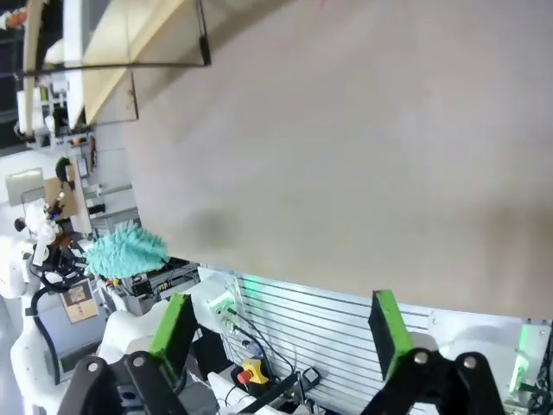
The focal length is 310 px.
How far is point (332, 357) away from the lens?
72.9cm

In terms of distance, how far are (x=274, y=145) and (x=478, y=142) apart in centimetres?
30.4

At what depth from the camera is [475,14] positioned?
22.7 cm

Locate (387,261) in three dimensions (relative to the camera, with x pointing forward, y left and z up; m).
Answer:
(0.394, -0.148, -0.063)

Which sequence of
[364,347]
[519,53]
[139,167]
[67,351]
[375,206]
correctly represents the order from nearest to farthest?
1. [519,53]
2. [375,206]
3. [364,347]
4. [139,167]
5. [67,351]

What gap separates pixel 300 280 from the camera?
1.724 ft

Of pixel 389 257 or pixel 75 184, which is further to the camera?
pixel 75 184

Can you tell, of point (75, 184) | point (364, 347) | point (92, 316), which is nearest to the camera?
point (364, 347)

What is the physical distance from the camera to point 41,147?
14.624 feet

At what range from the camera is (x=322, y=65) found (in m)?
0.381

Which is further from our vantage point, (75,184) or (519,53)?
(75,184)

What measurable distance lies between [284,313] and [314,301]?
0.131 meters

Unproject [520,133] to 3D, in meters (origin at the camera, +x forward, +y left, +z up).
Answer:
(0.237, -0.245, 0.081)

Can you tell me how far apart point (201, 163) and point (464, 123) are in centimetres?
51.3

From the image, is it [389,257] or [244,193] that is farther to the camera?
[244,193]

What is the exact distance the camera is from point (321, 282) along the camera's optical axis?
49.0cm

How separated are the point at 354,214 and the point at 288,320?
496 mm

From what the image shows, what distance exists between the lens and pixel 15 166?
413.1 centimetres

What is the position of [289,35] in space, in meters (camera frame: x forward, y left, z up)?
(0.403, -0.018, 0.262)

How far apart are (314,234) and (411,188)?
178 millimetres

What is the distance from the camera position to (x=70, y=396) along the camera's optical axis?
7.3 cm

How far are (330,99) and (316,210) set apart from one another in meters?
0.163

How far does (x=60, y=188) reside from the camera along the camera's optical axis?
1.974m
